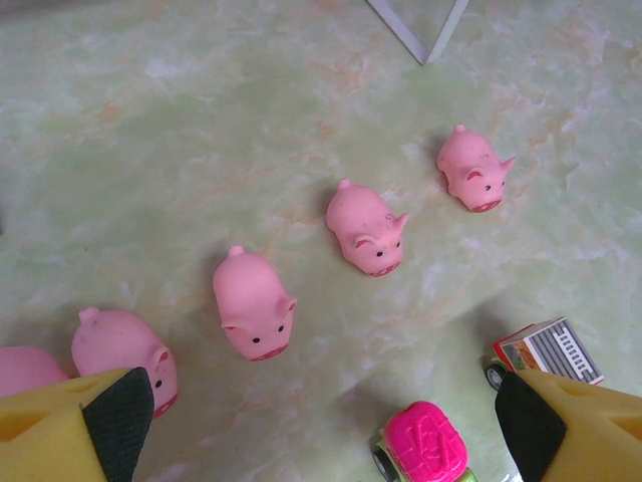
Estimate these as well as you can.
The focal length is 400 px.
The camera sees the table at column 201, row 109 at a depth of 23.2 cm.
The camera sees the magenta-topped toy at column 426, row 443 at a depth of 14.5 cm.
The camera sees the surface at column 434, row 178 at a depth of 23.9 cm.
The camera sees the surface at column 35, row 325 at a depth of 17.0 cm.
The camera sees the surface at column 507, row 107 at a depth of 27.6 cm.
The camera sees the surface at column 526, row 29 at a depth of 31.8 cm.
